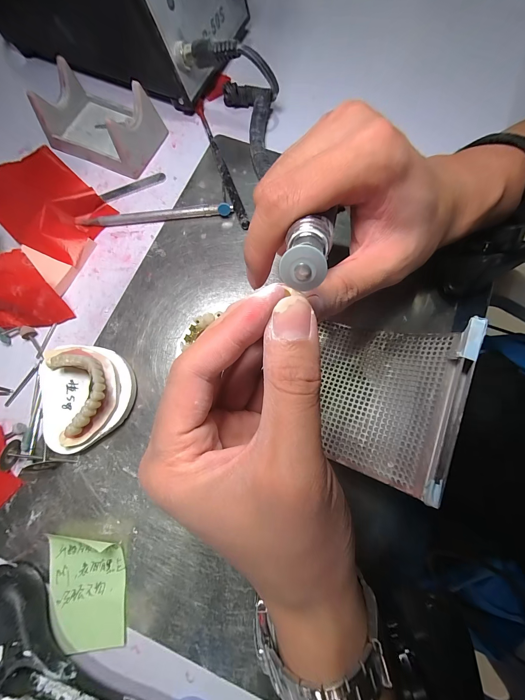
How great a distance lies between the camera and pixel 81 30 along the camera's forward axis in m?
0.25

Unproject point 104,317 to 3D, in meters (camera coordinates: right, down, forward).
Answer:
(-0.133, -0.027, 0.230)

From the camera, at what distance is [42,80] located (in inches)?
12.17

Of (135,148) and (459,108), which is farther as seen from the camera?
(459,108)

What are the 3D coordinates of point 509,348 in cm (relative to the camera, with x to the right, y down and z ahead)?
(36.3, -0.2, 39.8)

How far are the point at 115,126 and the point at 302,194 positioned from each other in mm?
227

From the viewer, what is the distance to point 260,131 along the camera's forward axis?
25.8 centimetres

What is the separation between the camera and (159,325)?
0.22 m

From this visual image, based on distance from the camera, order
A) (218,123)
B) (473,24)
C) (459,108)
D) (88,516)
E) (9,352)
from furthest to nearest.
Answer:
(459,108) → (473,24) → (218,123) → (9,352) → (88,516)

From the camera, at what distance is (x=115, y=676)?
168 millimetres

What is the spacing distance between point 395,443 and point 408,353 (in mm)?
60

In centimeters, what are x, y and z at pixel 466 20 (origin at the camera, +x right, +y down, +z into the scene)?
(48.7, -78.4, 66.1)

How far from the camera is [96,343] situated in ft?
0.73

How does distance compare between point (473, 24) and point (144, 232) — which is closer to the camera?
point (144, 232)

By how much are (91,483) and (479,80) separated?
1.29 meters

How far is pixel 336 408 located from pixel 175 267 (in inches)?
7.00

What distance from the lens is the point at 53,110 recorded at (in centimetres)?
25.6

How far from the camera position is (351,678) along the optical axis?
98 millimetres

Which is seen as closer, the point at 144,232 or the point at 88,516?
the point at 88,516

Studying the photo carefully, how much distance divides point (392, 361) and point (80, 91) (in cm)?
38.3

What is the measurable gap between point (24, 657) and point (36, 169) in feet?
1.25

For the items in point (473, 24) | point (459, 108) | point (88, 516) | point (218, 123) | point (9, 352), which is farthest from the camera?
point (459, 108)

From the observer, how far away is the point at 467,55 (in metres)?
0.73
